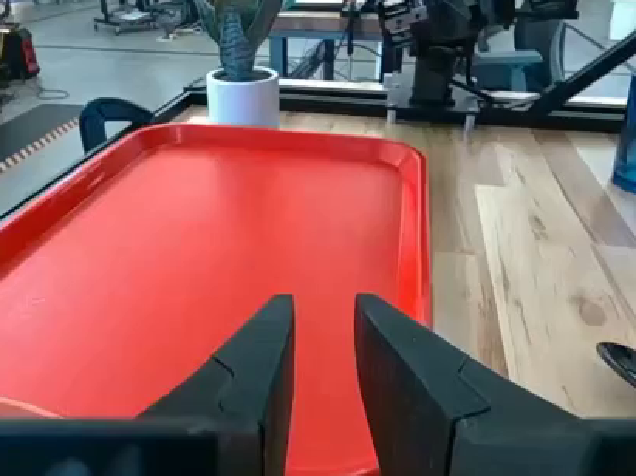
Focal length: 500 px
### Is distance camera to pixel x=169, y=27 smaller than 10 m?
yes

### Tell which is farther away: pixel x=520, y=129 or pixel x=319, y=34.
pixel x=319, y=34

### What depth does the camera see pixel x=157, y=11 at (m)? Number only.
5.20

### Tell me whether pixel x=169, y=37 is closer to the camera than pixel x=401, y=475.
no

